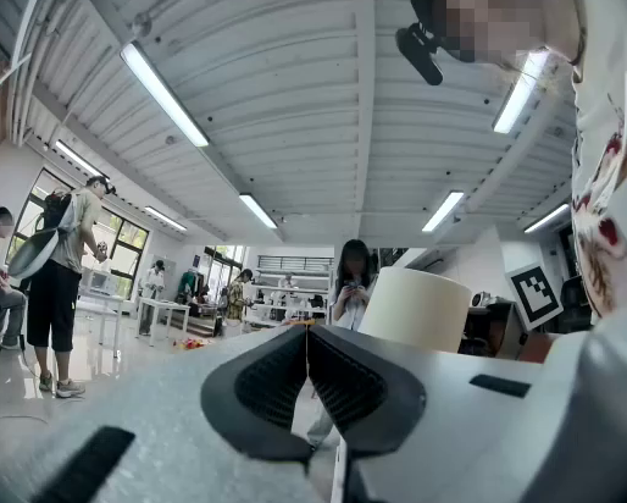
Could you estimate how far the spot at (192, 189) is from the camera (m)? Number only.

3.001

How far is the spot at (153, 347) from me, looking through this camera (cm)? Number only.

232.0

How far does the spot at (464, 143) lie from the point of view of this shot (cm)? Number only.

169.9

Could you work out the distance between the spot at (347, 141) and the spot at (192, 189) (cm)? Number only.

294.5

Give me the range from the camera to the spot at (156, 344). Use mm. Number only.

2487

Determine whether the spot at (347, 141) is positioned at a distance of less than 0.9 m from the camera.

No.

